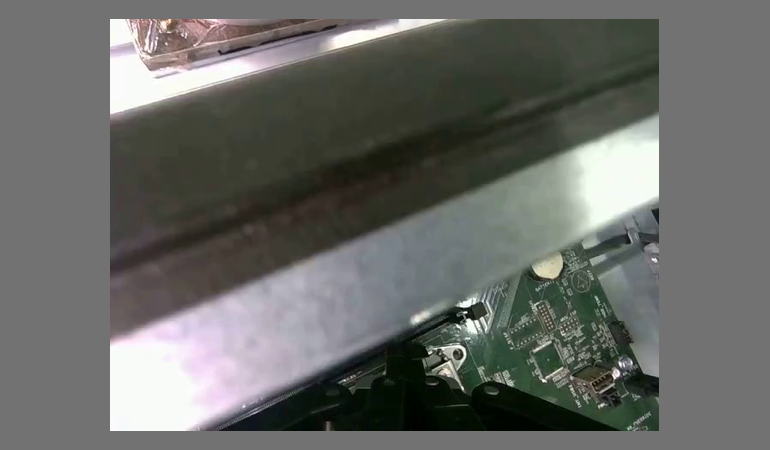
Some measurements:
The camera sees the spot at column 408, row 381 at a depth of 0.112 m.
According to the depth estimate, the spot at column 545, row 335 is 0.183 m from the camera.
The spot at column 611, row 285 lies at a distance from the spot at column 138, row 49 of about 0.309 m.
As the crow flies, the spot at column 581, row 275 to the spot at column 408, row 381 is 0.135 m.
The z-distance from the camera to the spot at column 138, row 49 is 0.184 m.
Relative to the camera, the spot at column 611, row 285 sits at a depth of 0.212 m.
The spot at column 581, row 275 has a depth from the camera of 0.193 m.
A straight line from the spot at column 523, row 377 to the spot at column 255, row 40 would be 0.243 m long.
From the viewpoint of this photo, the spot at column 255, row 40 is 0.200 m away.
